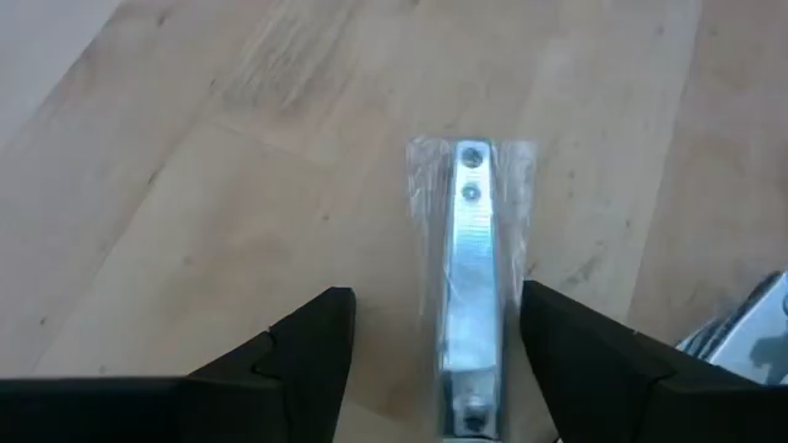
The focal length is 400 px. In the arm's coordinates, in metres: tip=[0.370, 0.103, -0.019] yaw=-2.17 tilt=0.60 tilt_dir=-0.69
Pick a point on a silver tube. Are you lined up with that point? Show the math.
Silver tube: pixel (469, 283)
Where the gripper would land if lowered vertically: (434, 295)
Offset right in the image ≈ 0.007 m
Offset up in the image ≈ 0.002 m
Image right, in the arm's axes = (cos(yaw), sin(yaw)) = (cos(-2.17), sin(-2.17)) = (-0.564, -0.826)
Image up, in the arm's axes = (-sin(yaw), cos(yaw)) = (0.826, -0.564)
Move = offset right × image right + offset up × image up = 0.007 × (-0.564, -0.826) + 0.002 × (0.826, -0.564) = (-0.002, -0.007) m
New position = tip + move = (0.370, 0.103) + (-0.002, -0.007) = (0.368, 0.096) m
Distance to move = √((-0.002)² + (-0.007)²) = 0.007 m
Lined up (within 0.02 m)? 0.007 < 0.02, so yes
